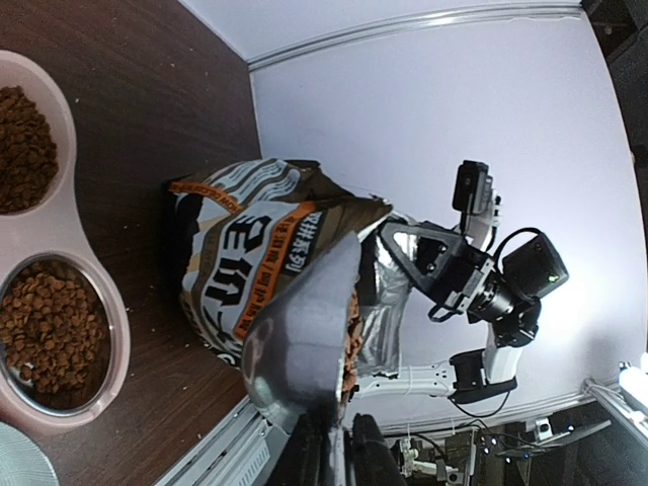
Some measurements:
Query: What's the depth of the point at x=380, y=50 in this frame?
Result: Approximately 760 mm.
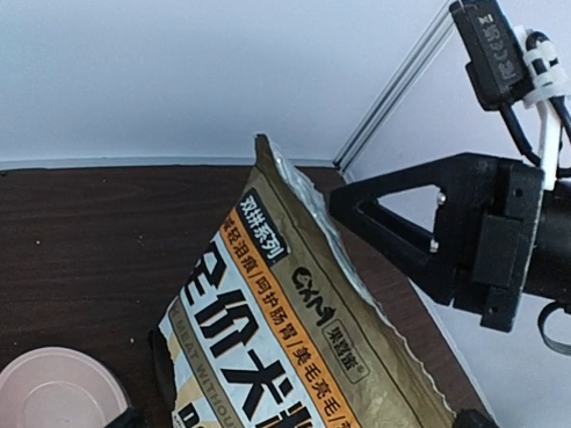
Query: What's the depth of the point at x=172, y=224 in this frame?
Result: Approximately 556 mm.
